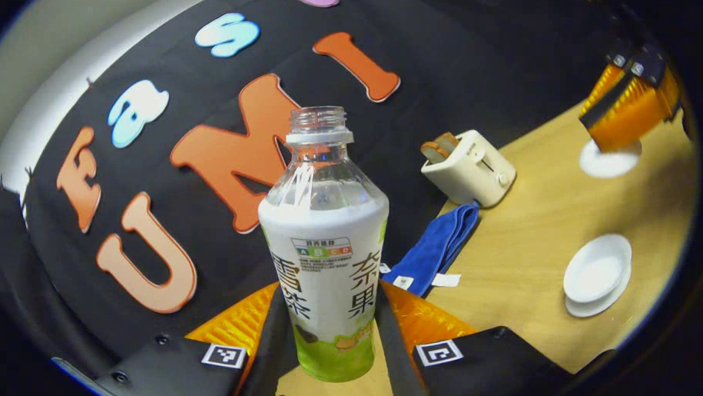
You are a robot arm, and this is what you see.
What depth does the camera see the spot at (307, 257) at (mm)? 93 millimeters or so.
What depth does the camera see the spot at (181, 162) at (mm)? 502 millimeters or so.
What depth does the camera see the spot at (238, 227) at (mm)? 524 millimeters or so.
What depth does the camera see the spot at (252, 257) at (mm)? 531 millimeters or so.
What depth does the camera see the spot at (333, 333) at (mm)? 115 millimeters or so.
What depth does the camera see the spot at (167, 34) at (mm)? 531 millimeters or so.
